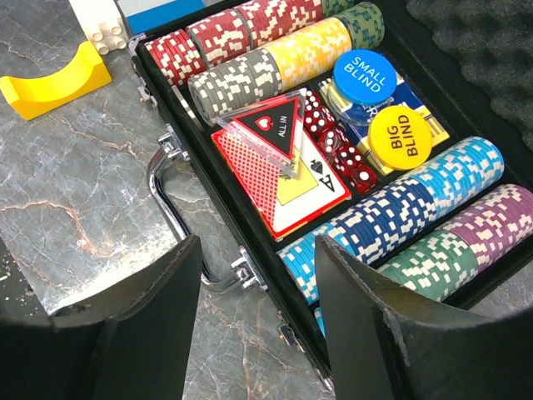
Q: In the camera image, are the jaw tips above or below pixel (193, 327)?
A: In the camera image, the jaw tips are above pixel (193, 327).
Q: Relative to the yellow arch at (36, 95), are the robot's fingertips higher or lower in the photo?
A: In the photo, the robot's fingertips appear lower than the yellow arch at (36, 95).
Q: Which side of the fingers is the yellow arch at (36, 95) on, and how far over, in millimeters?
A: Should be 174 mm left.
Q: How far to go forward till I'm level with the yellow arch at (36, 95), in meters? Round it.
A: 0.16 m more.
